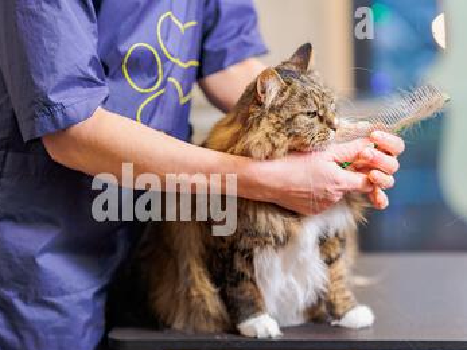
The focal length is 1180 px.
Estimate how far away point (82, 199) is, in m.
1.407
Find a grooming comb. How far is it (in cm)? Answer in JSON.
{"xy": [397, 115], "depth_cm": 129.8}
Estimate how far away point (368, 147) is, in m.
1.296
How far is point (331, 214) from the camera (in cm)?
137.1
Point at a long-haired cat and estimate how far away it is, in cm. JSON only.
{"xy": [265, 233], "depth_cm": 134.7}
